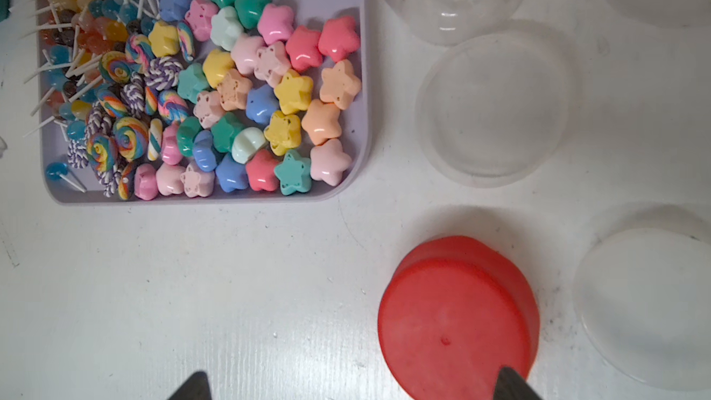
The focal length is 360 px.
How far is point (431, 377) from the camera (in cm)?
15.7
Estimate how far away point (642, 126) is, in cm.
14.9
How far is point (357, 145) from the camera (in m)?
0.201
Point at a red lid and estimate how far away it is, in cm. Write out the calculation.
Location: (458, 314)
Opposite edges: (414, 398), (502, 257)
Span in pixels = sqrt((502 - 414)^2 + (398 - 257)^2) = 166 px
True span ≈ 7.1 cm
Depth = focal length * true span / span in pixels = 360 * 7.1 / 166 = 15.4 cm
